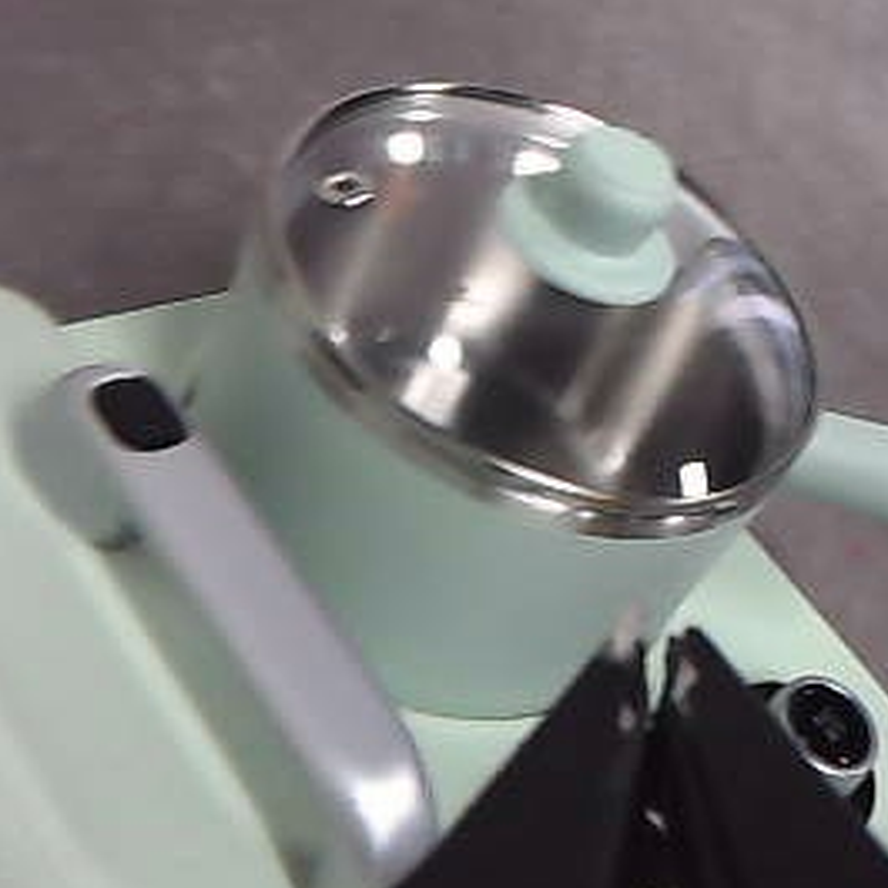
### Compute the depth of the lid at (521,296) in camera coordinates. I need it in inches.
I'd estimate 15.0in.

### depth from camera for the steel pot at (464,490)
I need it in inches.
It's 13.6in away.

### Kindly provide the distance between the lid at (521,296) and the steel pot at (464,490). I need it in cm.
Estimated: 5.8cm.

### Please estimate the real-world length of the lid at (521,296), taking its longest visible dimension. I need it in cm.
15.2cm.

